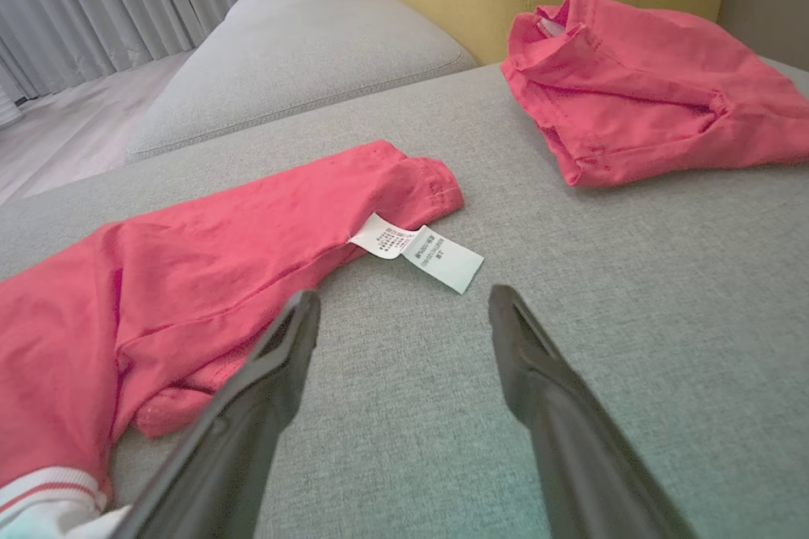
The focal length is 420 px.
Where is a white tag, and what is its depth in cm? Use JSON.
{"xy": [429, 250], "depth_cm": 20.4}
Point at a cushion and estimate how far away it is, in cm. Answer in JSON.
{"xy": [319, 42], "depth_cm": 70.1}
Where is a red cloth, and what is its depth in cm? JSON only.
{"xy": [651, 97], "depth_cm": 23.4}
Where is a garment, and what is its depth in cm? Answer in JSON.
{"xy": [94, 347], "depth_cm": 17.7}
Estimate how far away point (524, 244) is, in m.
0.201
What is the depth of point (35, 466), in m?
0.141
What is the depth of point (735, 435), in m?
0.132
